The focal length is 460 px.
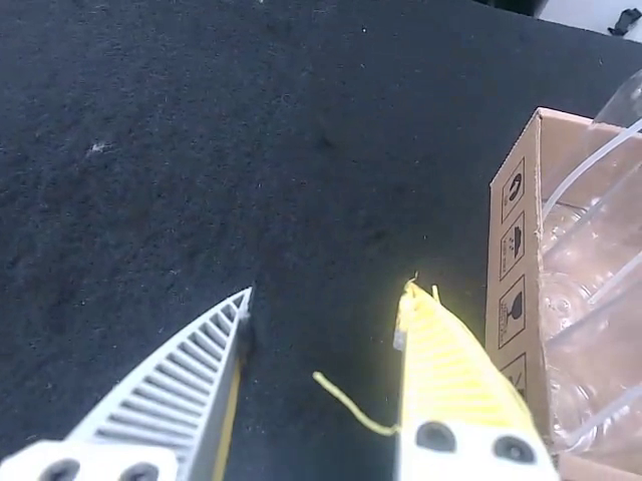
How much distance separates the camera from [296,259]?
0.696 ft

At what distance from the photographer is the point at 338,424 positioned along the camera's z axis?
17.4cm

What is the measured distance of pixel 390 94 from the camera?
285mm

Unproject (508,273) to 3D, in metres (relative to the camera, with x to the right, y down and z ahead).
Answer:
(0.085, 0.016, 0.195)

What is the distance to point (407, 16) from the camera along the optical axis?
33.8cm

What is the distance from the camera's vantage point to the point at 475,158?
26.1 cm

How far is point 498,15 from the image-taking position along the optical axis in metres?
0.35

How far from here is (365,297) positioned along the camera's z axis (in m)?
0.20

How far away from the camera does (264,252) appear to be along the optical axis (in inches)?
8.36

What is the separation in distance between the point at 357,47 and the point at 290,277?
18.3cm

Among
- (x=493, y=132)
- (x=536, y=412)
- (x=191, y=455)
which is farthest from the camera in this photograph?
(x=493, y=132)

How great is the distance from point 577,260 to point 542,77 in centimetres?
15.8

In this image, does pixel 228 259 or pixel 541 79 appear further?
pixel 541 79

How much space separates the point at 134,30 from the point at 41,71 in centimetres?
6.4

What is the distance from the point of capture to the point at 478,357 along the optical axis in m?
0.10

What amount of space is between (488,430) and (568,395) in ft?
0.40

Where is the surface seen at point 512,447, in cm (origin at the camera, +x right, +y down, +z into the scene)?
(3.5, 3.7, 8.0)

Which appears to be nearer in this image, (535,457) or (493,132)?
(535,457)

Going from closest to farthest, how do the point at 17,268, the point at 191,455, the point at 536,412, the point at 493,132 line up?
the point at 191,455, the point at 536,412, the point at 17,268, the point at 493,132

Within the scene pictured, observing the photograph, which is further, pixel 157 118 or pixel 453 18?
pixel 453 18

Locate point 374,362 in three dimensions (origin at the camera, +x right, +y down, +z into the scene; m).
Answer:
(0.027, 0.053, 0.189)

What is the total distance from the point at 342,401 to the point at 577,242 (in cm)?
13.3

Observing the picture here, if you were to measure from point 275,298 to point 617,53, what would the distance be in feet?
1.06
